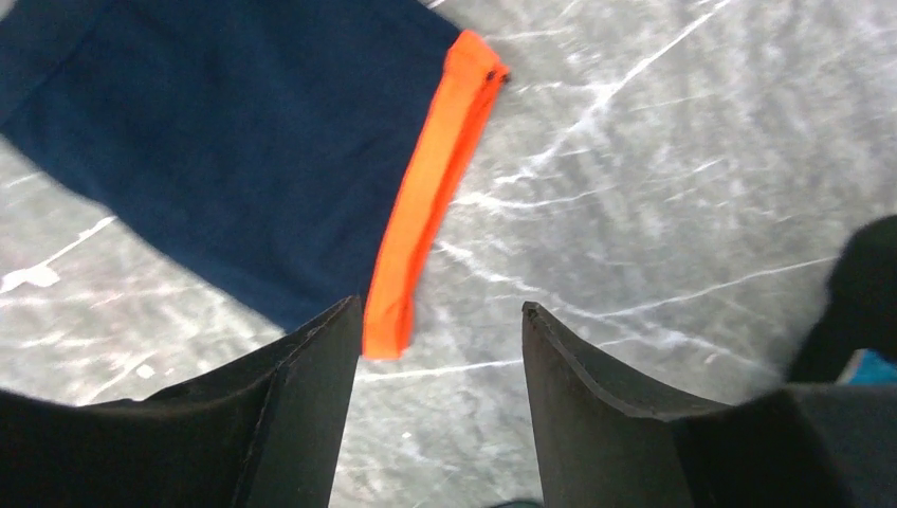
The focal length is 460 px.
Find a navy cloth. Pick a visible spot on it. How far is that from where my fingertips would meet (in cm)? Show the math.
Where the fingertips would meet: pixel (439, 309), depth ≈ 14.9 cm
Navy cloth: pixel (222, 115), depth ≈ 22.5 cm
Ahead = object depth - fingertip depth = 22.5 - 14.9 = 7.6 cm
Right of the fingertips ≈ -11.0 cm
Down from the fingertips ≈ -8.6 cm
Total distance = √(ahead² + right² + down²) = √(7.6² + (-11.0)² + (-8.6)²) = 15.9 cm
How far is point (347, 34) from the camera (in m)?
0.214
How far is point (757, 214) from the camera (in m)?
0.253
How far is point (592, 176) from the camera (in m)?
0.246
